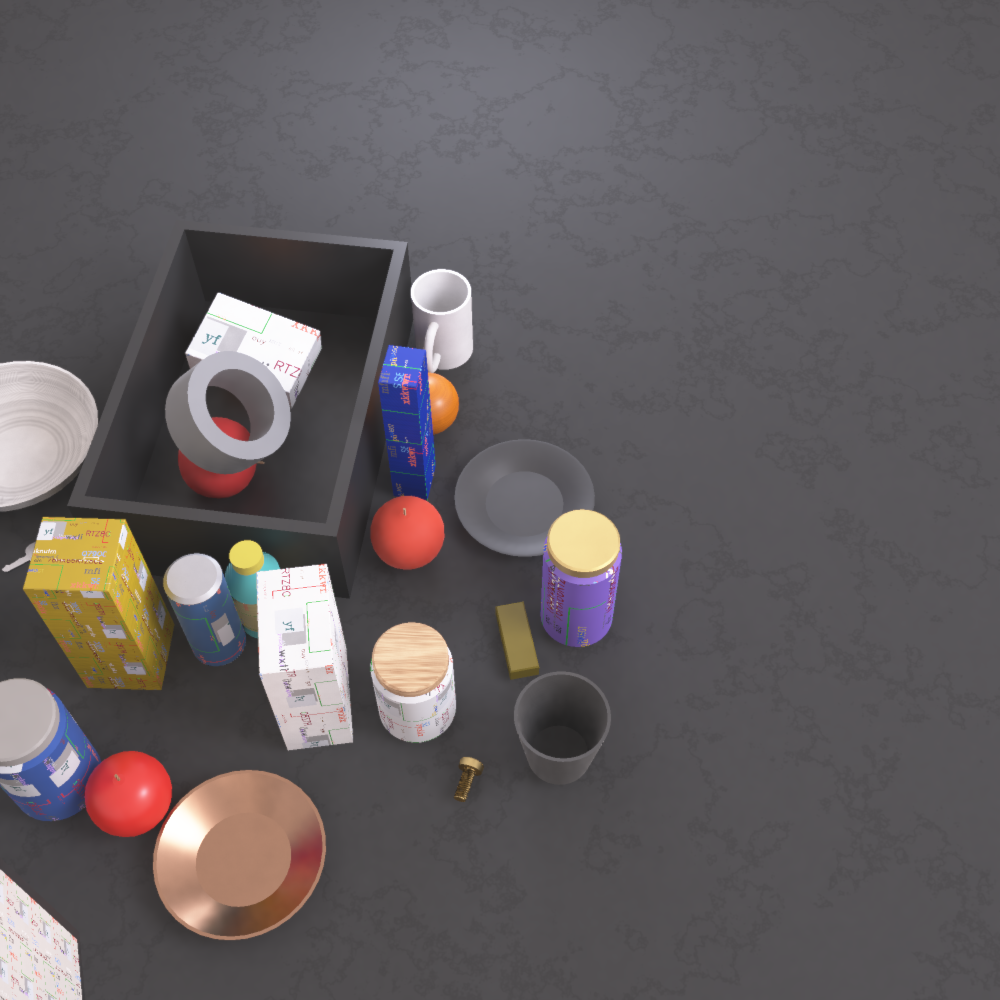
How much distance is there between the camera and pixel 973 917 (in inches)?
43.98

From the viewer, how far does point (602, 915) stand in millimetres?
1120

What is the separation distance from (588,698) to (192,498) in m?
0.486

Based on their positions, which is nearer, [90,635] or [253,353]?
[90,635]

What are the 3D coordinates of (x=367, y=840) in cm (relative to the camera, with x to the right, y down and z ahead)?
(-12.0, 30.8, 115.7)

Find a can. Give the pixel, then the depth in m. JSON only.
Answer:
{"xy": [205, 609], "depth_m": 1.156}

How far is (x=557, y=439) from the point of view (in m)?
1.400

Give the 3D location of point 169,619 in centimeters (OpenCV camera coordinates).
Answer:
(-32.5, 11.7, 125.9)

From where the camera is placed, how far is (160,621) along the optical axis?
48.35 inches

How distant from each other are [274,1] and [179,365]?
0.674 metres

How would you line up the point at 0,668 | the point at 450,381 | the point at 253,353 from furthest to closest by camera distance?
the point at 450,381, the point at 253,353, the point at 0,668

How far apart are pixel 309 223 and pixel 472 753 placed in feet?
2.372

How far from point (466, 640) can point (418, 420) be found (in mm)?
222

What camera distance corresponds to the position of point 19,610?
1.288m

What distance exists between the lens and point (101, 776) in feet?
3.682

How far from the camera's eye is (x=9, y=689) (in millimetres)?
1083

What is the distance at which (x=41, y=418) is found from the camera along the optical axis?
1.412 meters

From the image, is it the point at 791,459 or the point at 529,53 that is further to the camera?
the point at 529,53
